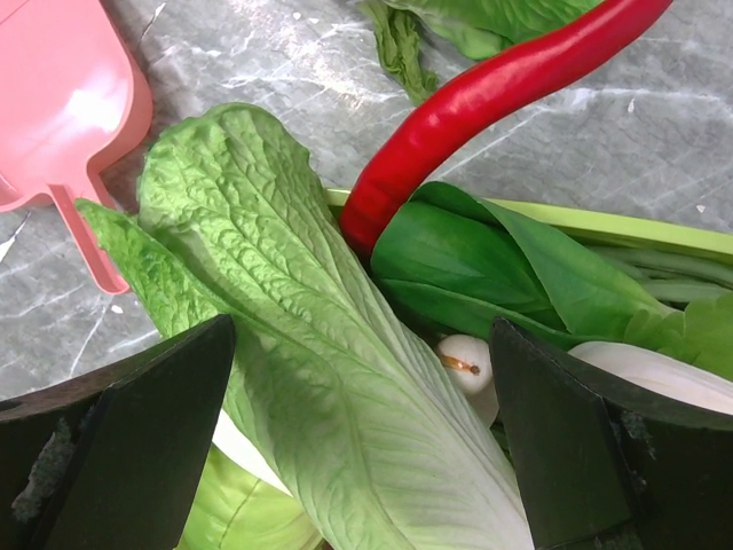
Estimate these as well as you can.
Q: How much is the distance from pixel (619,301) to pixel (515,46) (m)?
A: 0.113 meters
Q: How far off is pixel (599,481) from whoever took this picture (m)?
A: 0.075 meters
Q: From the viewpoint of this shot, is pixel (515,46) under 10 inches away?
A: yes
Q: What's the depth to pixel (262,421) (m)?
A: 0.155 meters
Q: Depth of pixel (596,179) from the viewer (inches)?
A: 10.8 inches
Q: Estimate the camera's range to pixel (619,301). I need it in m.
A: 0.190 meters
